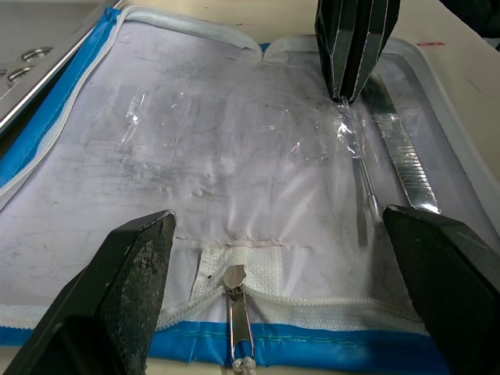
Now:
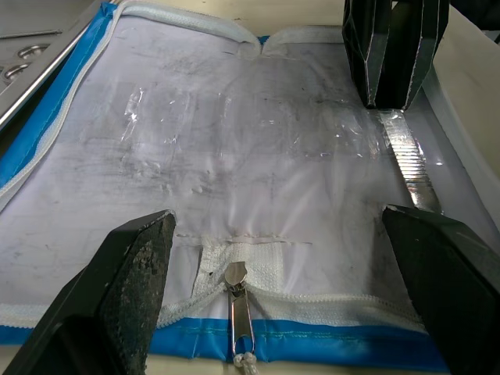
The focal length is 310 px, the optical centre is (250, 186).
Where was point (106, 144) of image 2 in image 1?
[107, 146]
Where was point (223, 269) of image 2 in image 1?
[222, 273]
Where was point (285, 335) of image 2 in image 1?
[283, 339]
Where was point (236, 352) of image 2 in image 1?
[235, 357]
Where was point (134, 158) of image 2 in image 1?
[135, 160]
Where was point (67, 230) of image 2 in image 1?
[66, 231]
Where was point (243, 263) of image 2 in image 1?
[242, 266]
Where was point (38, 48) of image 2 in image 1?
[42, 52]
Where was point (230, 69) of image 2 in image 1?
[232, 75]
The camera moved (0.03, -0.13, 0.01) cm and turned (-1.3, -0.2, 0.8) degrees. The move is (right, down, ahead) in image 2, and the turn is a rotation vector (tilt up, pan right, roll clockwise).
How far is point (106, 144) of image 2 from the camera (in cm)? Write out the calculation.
Same point in image 1: (107, 146)
Lens distortion: small
Without the rotation = (107, 146) rotated by (1.3, 0.2, -0.8) degrees = (107, 141)
Disparity in y = 141 - 144 = -3 px, too small to triangulate
Depth by eye ≈ 12.9 cm
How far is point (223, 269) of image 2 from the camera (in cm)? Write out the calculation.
Same point in image 1: (222, 273)
Lens distortion: small
Without the rotation = (222, 273) rotated by (1.3, 0.2, -0.8) degrees = (224, 266)
Disparity in y = 266 - 269 = -3 px, too small to triangulate
Depth by eye ≈ 9.4 cm
